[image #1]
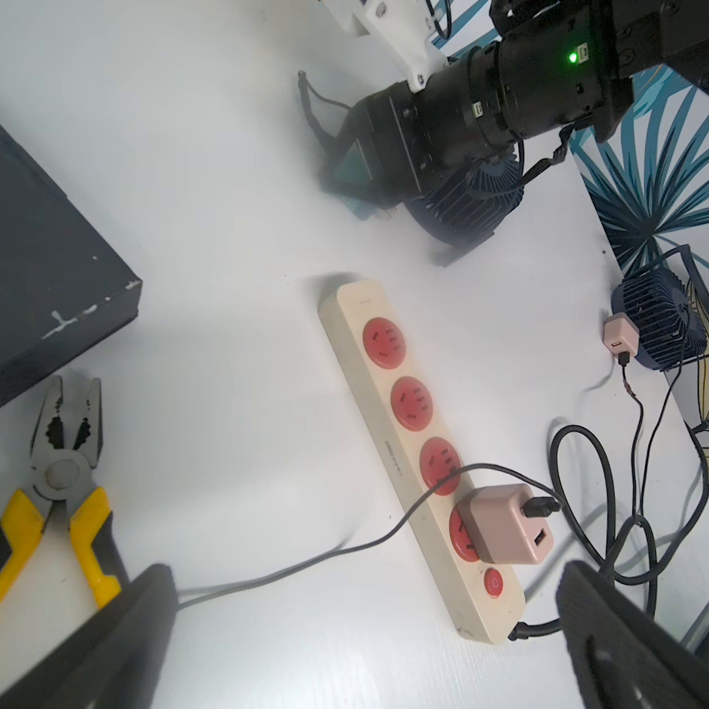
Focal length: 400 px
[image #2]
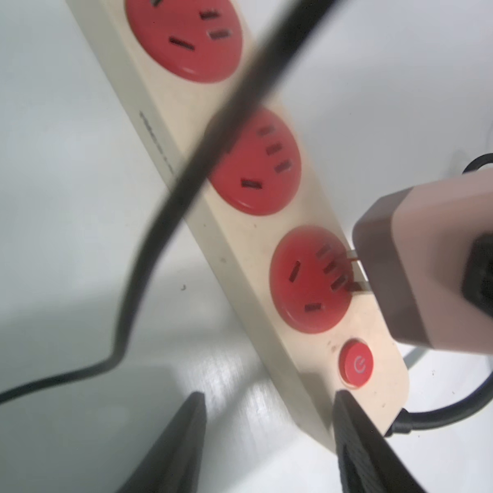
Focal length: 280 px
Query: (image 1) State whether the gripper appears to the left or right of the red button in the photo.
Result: left
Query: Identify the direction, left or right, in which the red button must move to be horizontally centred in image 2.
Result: left
